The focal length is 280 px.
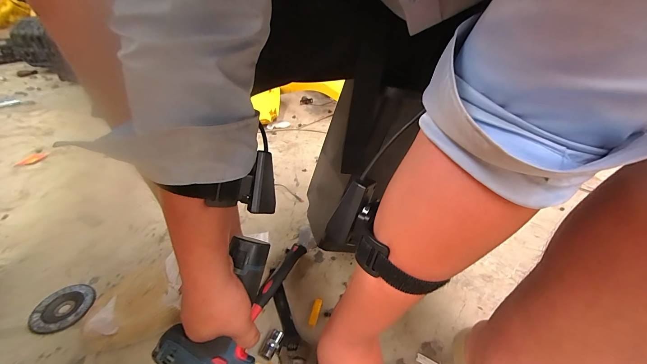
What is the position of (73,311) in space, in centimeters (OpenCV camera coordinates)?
(-42.7, 22.0, 48.4)

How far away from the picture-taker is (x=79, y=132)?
1.265 metres

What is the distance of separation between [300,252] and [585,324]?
424mm

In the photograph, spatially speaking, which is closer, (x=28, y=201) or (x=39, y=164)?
(x=28, y=201)

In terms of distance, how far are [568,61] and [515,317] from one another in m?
0.259

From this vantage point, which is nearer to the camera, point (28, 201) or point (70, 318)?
point (70, 318)

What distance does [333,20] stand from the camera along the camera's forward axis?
328 millimetres

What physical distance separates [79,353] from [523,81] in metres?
0.635

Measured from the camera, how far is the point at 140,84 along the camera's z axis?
0.694 feet

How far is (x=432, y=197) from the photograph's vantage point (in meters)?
0.193

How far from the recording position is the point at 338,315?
29.4 cm

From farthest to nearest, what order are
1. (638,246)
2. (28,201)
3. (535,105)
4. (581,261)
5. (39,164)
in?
1. (39,164)
2. (28,201)
3. (581,261)
4. (638,246)
5. (535,105)

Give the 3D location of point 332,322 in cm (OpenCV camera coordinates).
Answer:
(0.9, 15.0, 30.3)

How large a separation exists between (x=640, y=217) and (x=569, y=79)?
11.0 cm

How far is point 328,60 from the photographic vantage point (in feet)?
1.118

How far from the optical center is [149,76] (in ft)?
0.686

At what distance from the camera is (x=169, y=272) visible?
17.46 inches

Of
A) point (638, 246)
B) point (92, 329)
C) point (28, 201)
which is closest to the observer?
point (638, 246)

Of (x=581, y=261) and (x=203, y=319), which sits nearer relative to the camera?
(x=581, y=261)

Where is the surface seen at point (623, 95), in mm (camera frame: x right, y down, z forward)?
(125, -36, 118)

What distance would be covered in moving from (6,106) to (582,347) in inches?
100.17

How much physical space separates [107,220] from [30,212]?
224 millimetres

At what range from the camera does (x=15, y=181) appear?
0.858 metres
